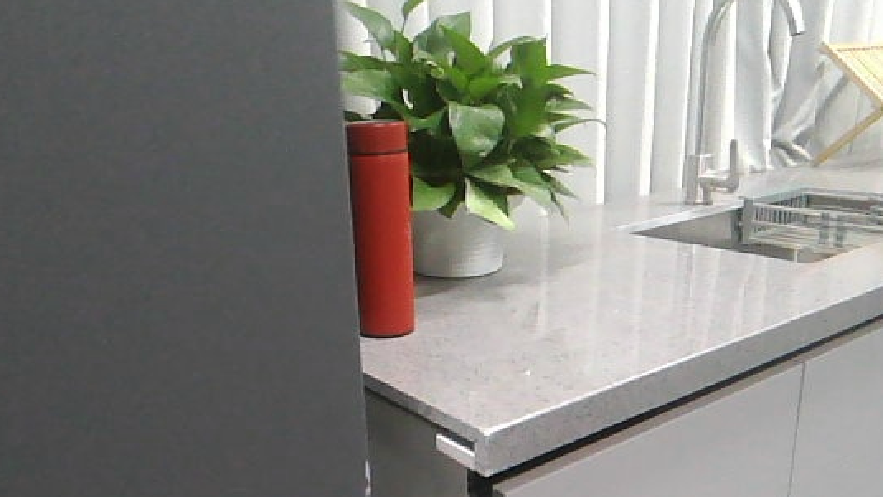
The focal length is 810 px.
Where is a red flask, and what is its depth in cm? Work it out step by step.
Pixel: (380, 228)
Edges: (376, 121), (391, 337)
Apparent size = sqrt((391 - 376)**2 + (337 - 121)**2) = 217 px
Actual size ~ 24.2 cm
Depth = focal length * actual size / apparent size = 810 * 24.2 / 217 = 90.3 cm
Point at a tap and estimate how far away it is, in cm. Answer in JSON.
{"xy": [694, 174], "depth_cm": 159.9}
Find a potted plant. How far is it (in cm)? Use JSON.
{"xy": [462, 116], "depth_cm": 99.5}
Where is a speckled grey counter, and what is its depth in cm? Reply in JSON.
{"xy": [619, 329], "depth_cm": 91.6}
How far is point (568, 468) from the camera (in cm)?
74.4
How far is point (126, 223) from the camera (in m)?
0.366
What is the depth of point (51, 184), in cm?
34.2
